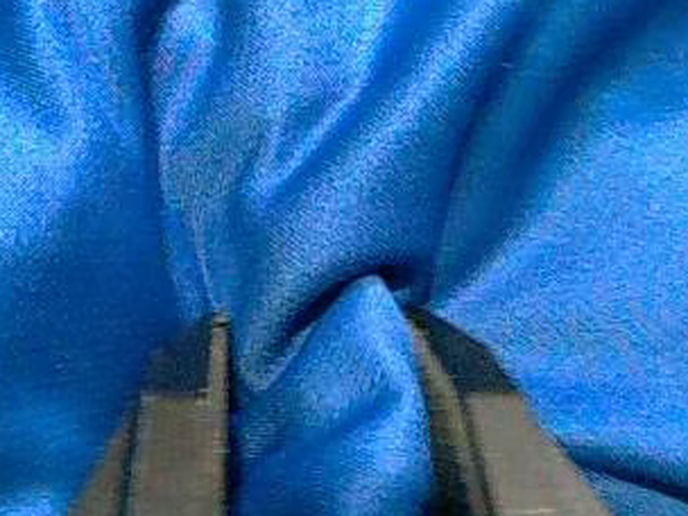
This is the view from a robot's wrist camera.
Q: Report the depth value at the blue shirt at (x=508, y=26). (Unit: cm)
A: Roughly 11.1 cm.
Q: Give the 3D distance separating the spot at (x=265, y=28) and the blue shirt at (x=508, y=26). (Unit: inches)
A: Roughly 1.1 in.
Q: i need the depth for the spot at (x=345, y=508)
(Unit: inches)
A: Roughly 3.1 in.
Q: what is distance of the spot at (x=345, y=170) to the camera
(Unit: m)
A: Roughly 0.102 m.
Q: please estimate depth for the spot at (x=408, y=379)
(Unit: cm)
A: Roughly 9.1 cm.
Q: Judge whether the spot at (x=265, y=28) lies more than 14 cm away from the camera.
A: No.
